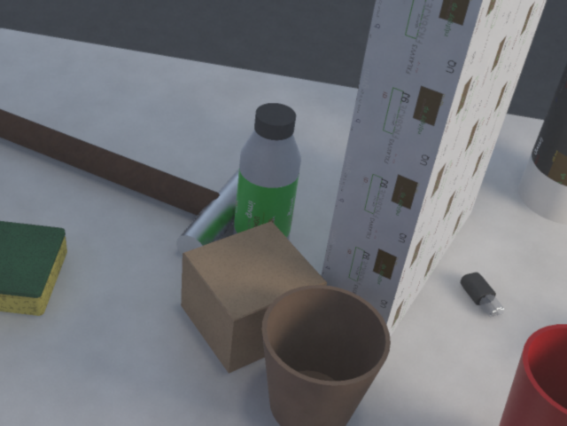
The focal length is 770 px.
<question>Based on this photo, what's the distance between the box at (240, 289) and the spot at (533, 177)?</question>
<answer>32.3 cm.</answer>
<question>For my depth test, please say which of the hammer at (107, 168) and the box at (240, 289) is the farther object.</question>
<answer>The hammer.</answer>
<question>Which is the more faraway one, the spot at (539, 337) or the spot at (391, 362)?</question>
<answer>The spot at (391, 362).</answer>
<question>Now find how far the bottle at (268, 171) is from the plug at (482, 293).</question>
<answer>19.4 cm.</answer>
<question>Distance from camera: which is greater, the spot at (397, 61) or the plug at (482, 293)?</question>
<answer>The plug at (482, 293).</answer>
